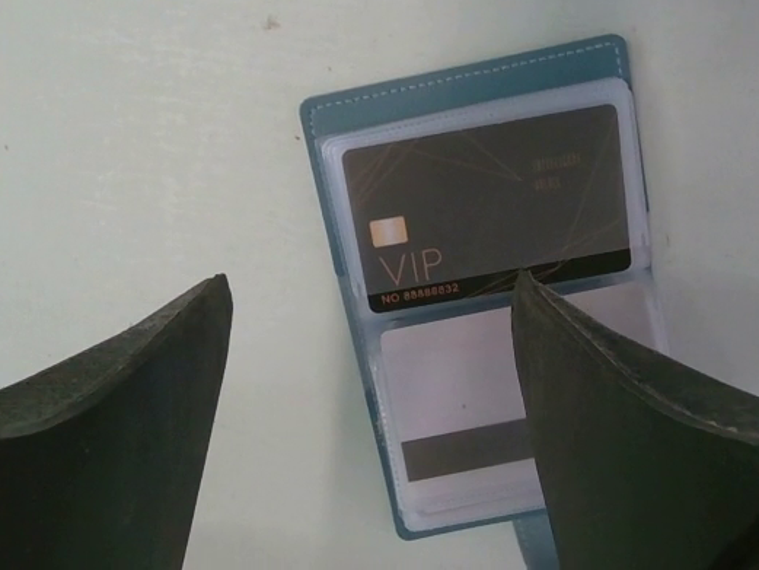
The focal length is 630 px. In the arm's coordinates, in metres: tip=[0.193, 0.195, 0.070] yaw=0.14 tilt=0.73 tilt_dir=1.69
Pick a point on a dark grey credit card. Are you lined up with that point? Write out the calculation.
Dark grey credit card: at (487, 201)
Spot straight below the gripper: (365, 249)
Offset right in the image ≈ 0.038 m
Offset up in the image ≈ 0.016 m
Image right, in the arm's axes = (cos(yaw), sin(yaw)) = (cos(0.14), sin(0.14)) = (0.990, 0.140)
Image up, in the arm's axes = (-sin(yaw), cos(yaw)) = (-0.140, 0.990)
Move = offset right × image right + offset up × image up = 0.038 × (0.990, 0.140) + 0.016 × (-0.140, 0.990) = (0.035, 0.021) m
Target = tip + move = (0.193, 0.195) + (0.035, 0.021) = (0.228, 0.216) m
Distance to move = √(0.035² + 0.021²) = 0.041 m
Lined up (within 0.02 m)? 0.041 ≥ 0.02, so no
